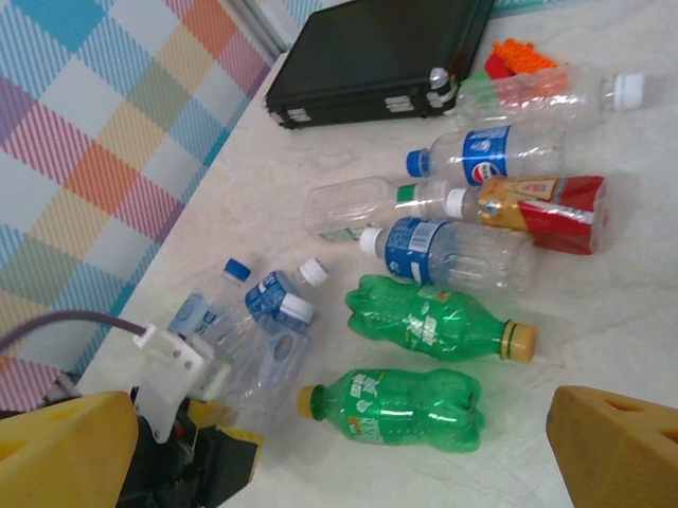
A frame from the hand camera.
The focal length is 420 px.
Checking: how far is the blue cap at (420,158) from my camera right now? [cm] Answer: 44.9 centimetres.
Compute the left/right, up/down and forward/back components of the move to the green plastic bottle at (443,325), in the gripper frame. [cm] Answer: Right 8.4 centimetres, down 12.3 centimetres, forward 20.5 centimetres.
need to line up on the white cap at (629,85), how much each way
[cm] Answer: Right 25.3 centimetres, up 4.7 centimetres.
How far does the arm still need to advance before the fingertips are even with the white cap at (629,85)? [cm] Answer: 31.8 centimetres.
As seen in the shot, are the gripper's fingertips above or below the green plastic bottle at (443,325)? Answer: Below.
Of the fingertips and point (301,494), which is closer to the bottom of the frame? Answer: Point (301,494).
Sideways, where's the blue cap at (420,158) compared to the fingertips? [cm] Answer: Right 8.9 centimetres.
